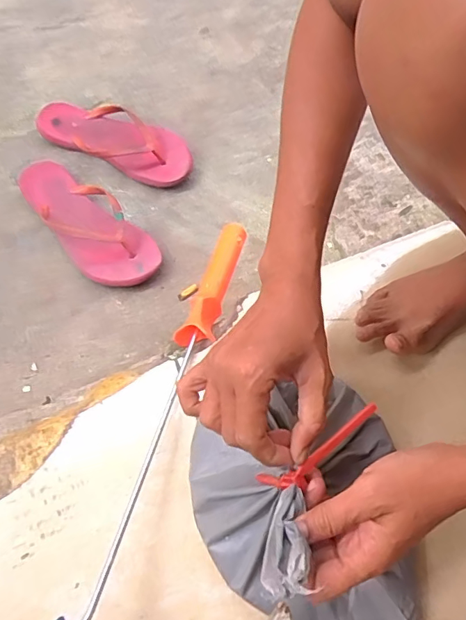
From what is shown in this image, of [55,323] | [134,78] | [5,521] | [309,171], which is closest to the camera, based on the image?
[309,171]

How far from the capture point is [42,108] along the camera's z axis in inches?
30.04

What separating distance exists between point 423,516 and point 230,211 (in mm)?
523

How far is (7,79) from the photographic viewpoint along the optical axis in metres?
0.798

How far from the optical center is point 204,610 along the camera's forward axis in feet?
1.317

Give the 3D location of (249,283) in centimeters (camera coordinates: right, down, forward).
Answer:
(2.5, -3.8, 65.8)

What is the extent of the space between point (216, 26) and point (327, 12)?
653 millimetres

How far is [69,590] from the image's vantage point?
0.411m

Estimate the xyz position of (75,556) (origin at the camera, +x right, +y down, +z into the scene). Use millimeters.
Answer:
(-133, 211, 422)

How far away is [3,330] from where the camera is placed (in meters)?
0.632

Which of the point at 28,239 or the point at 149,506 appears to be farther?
the point at 28,239

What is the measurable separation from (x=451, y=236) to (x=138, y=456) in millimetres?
410

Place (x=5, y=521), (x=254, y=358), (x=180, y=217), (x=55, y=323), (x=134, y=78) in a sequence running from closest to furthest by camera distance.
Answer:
(x=254, y=358)
(x=5, y=521)
(x=55, y=323)
(x=180, y=217)
(x=134, y=78)

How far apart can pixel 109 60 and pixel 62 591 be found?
2.530 feet

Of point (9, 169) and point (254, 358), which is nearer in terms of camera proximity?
point (254, 358)

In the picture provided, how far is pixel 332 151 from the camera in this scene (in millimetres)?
335

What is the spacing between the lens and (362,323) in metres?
0.484

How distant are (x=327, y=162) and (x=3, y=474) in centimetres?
39.5

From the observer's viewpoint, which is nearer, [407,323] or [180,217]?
[407,323]

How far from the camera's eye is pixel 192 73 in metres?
0.820

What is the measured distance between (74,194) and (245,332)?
48.5cm

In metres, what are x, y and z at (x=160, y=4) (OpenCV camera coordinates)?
(-0.134, -0.580, 0.901)

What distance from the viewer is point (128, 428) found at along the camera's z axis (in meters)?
0.469
